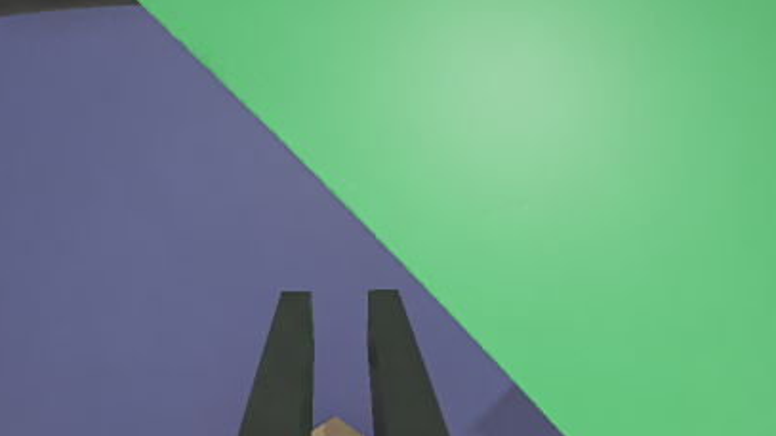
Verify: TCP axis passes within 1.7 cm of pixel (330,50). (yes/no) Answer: No.
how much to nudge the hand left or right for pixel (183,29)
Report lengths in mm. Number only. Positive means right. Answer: -85
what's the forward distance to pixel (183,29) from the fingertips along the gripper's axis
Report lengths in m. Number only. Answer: 0.195
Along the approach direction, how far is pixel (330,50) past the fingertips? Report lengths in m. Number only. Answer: 0.195
